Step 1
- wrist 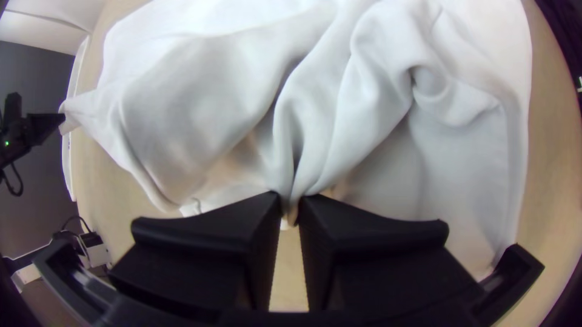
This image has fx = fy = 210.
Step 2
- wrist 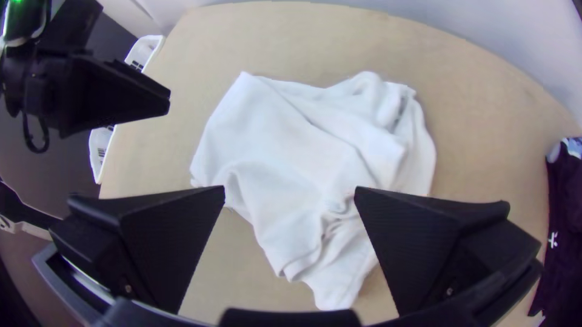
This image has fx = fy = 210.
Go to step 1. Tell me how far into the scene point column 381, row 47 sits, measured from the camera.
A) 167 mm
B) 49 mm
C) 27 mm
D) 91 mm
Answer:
D)
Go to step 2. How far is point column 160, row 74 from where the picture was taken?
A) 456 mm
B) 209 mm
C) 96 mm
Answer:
A)
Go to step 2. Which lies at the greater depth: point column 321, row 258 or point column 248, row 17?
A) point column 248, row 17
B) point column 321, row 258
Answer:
A)
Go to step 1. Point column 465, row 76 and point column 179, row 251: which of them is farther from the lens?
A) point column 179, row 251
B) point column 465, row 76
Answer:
B)
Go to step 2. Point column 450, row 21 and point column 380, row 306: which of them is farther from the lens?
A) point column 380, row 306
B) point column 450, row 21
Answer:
B)
